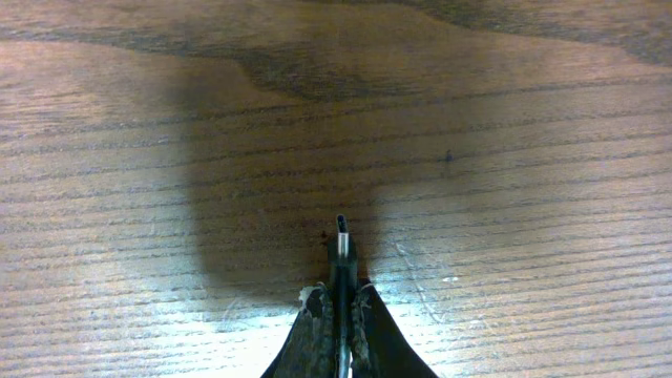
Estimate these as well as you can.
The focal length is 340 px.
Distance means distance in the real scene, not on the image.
The distance of the point at (289,150) from the point at (260,47) is about 24 mm.
The distance of the point at (412,62) from the point at (368,55) is about 11 mm.
The distance of the point at (85,121) from the point at (269,246) is about 52 mm.
From the lens, the point at (368,55) is about 79 mm away.
The camera sees the point at (260,47) at a depth of 77 mm.
From the lens, the point at (371,248) is about 93 mm away.
The image puts the point at (412,62) at a depth of 80 mm.
